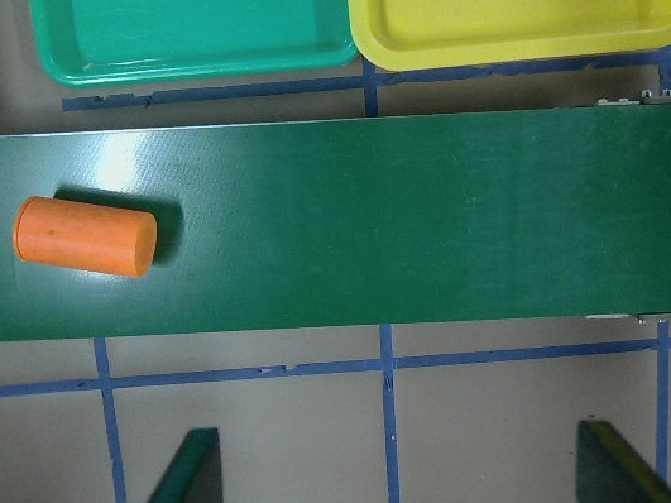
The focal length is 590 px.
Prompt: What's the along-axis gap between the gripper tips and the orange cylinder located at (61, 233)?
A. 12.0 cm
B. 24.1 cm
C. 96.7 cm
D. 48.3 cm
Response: B. 24.1 cm

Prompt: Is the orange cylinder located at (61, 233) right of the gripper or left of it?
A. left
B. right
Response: A. left

